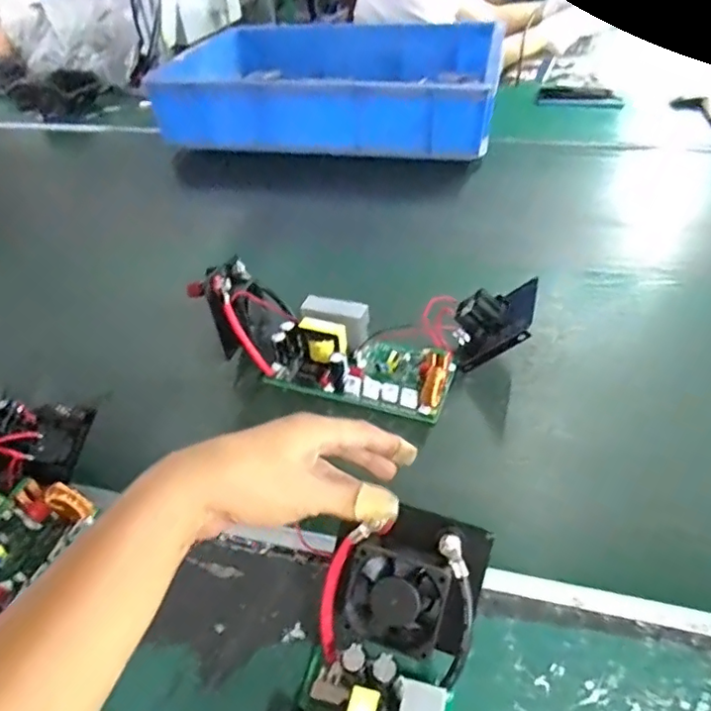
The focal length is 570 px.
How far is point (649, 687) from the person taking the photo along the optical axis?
0.365 m

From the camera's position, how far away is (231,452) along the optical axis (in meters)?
0.306

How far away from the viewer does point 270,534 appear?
47.1 cm

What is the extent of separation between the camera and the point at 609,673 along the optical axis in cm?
37.2

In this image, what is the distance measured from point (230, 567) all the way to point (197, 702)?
0.307ft

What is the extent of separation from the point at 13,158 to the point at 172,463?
1.050 metres

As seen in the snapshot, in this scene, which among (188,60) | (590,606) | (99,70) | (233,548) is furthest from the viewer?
(99,70)

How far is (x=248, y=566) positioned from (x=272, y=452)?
0.599 feet

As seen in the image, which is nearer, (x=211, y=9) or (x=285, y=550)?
(x=285, y=550)

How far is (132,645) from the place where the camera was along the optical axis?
0.944 ft

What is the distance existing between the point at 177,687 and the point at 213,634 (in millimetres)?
39

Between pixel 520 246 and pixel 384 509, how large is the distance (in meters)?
0.731

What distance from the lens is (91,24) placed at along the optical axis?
1277 millimetres

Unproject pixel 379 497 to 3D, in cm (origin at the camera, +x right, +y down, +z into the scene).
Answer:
(1.4, 8.5, 34.0)

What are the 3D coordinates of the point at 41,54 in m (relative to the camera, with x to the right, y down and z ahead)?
(-0.690, -0.659, 1.255)

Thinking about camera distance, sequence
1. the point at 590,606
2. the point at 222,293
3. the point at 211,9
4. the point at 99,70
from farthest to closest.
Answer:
1. the point at 211,9
2. the point at 99,70
3. the point at 222,293
4. the point at 590,606

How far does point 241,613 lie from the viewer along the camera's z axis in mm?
418

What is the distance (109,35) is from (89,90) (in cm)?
16.4

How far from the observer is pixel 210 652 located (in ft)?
1.322

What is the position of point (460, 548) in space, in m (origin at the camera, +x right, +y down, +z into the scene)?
(0.066, 0.121, 0.359)

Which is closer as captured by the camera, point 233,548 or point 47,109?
point 233,548

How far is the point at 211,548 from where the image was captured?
462mm

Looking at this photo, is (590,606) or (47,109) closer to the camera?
(590,606)
